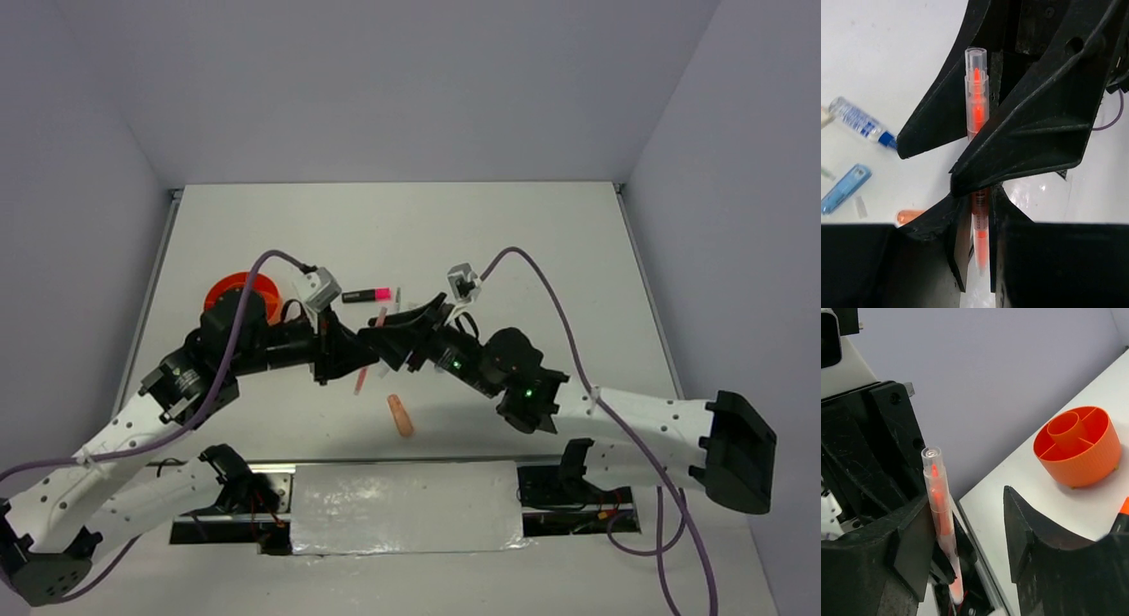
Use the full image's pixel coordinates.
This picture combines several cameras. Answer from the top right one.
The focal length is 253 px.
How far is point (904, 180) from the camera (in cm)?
41.4
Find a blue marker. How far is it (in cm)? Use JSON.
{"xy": [844, 187], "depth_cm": 36.4}
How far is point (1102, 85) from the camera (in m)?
0.120
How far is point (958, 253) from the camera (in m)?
0.093
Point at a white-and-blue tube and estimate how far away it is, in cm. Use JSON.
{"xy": [861, 121], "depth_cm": 40.1}
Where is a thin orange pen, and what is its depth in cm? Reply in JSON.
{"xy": [975, 97], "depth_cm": 10.6}
